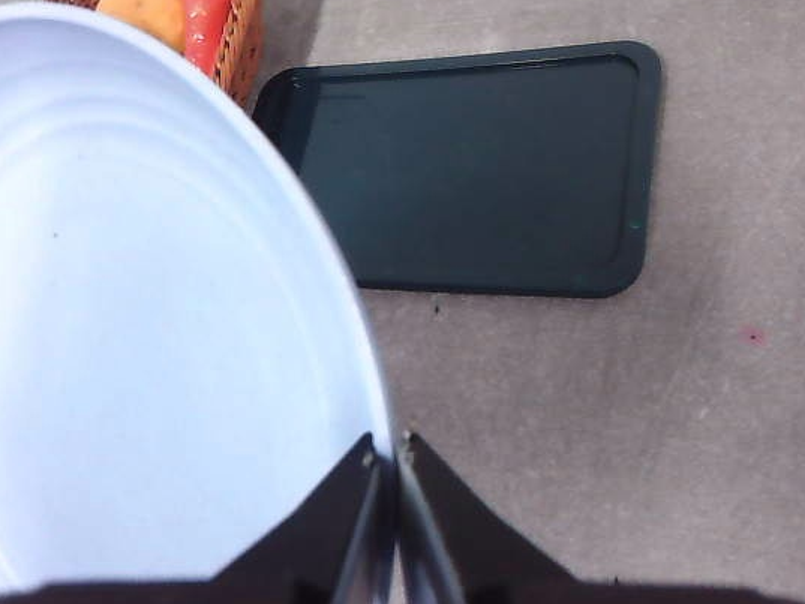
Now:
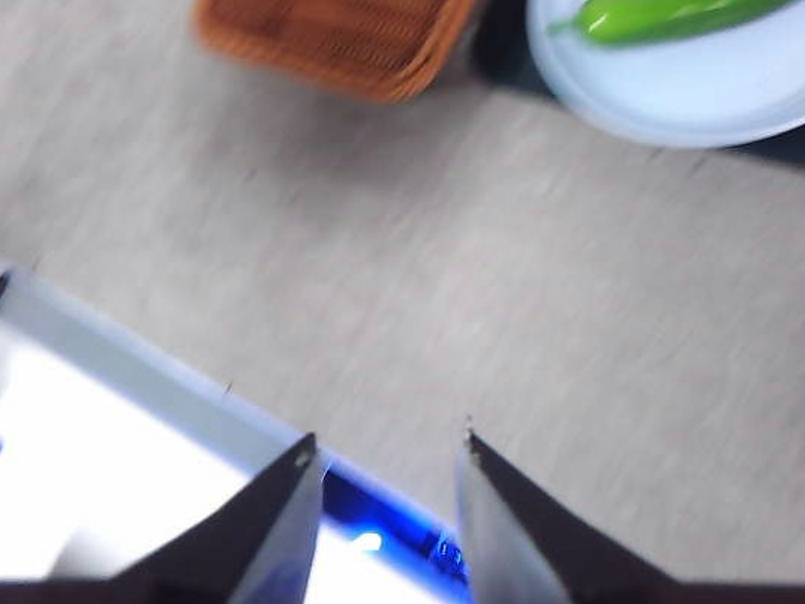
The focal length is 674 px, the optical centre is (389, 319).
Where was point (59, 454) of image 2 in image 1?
out of view
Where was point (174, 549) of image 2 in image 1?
on the gripper
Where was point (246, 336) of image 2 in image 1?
out of view
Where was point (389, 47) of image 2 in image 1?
hidden
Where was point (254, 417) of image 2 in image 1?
out of view
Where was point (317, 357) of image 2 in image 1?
out of view
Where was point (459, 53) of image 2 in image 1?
hidden
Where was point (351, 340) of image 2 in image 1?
hidden
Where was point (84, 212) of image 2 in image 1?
out of view
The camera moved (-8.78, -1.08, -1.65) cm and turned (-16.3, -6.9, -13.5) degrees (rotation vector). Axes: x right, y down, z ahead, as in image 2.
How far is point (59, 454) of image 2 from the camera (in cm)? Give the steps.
Match in image 1: out of view, so can't triangulate
Estimated depth: about 56.0 cm
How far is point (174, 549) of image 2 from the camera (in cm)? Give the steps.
Match in image 1: it moves with the camera, so can't triangulate
Estimated depth: about 8.6 cm
